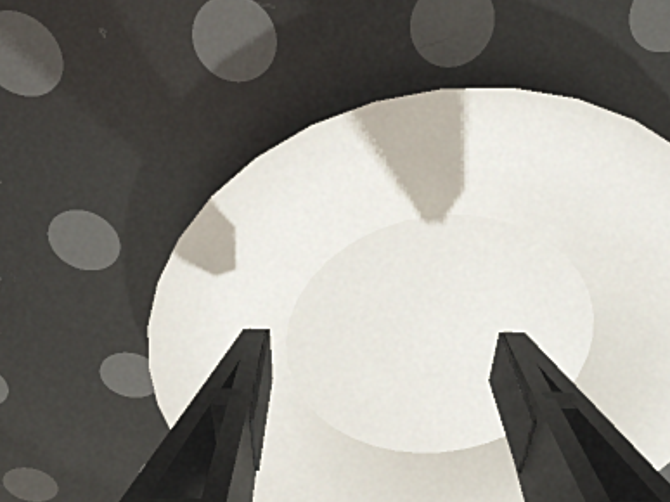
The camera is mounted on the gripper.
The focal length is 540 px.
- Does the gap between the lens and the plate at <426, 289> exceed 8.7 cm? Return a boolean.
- true
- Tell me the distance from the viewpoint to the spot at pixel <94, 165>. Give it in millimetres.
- 122 mm
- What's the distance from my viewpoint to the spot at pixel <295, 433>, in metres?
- 0.156 m
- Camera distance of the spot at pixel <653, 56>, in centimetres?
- 10.9 cm
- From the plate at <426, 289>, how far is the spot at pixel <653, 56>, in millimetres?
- 72 mm
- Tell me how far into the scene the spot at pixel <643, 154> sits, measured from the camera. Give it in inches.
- 4.1 in
